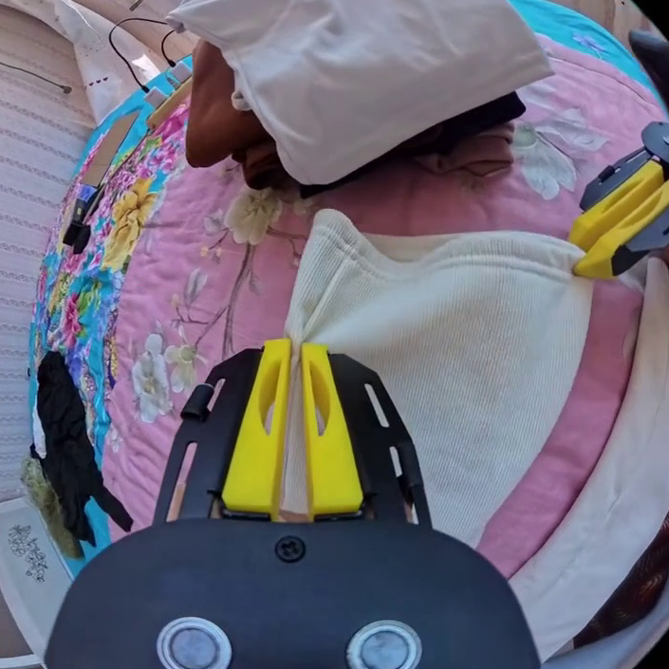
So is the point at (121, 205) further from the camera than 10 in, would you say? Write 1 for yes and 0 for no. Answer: 1
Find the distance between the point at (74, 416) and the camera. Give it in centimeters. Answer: 54.6 cm.
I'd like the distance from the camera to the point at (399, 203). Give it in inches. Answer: 11.2 in.
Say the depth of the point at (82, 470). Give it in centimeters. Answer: 49.1 cm.
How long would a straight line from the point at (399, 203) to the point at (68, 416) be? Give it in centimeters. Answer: 101.4 cm.
